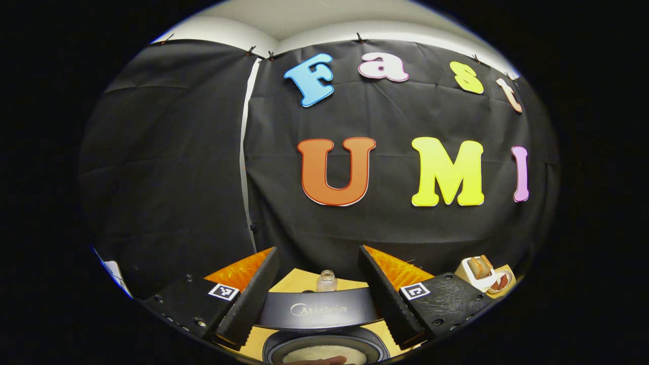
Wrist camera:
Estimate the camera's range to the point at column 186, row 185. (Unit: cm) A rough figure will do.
52 cm
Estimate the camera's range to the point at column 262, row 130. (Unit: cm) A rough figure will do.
69 cm
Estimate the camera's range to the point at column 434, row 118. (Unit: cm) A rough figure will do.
47 cm
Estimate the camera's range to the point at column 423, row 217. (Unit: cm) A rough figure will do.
50 cm
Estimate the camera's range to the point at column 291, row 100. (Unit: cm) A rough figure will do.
65 cm
